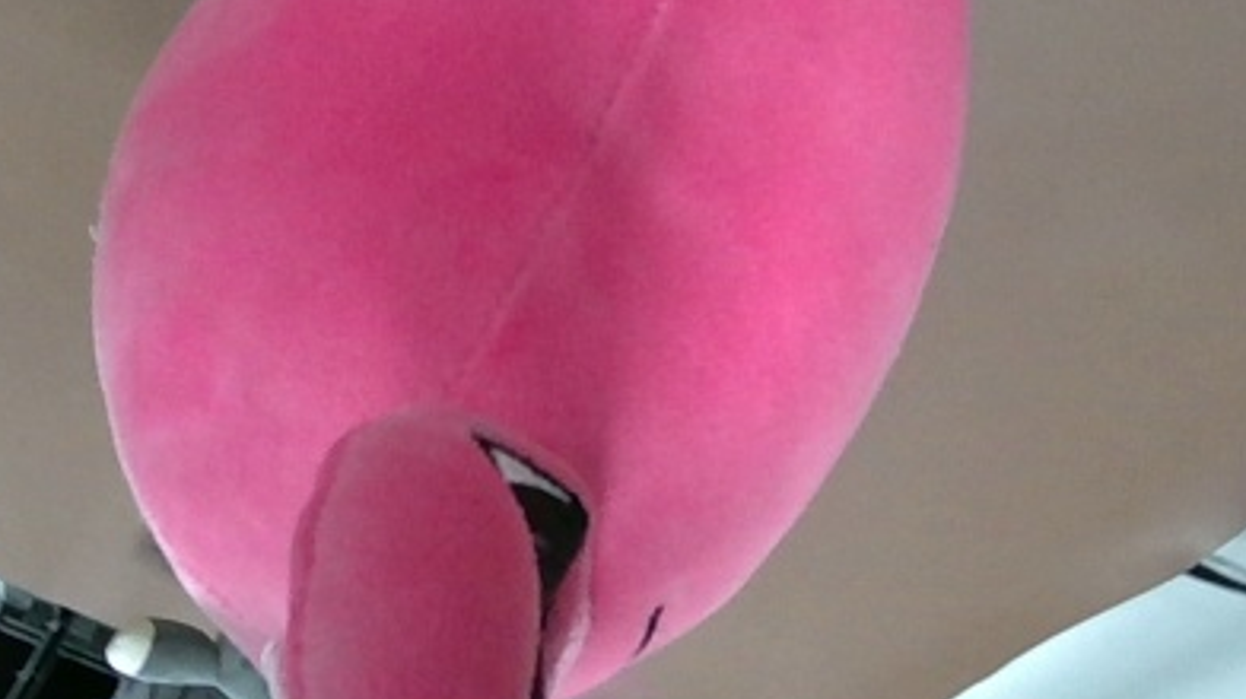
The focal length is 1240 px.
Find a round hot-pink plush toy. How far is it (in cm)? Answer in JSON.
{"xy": [548, 144], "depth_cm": 18.4}
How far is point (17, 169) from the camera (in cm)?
83.0
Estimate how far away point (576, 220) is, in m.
0.181
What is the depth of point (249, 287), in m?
0.187
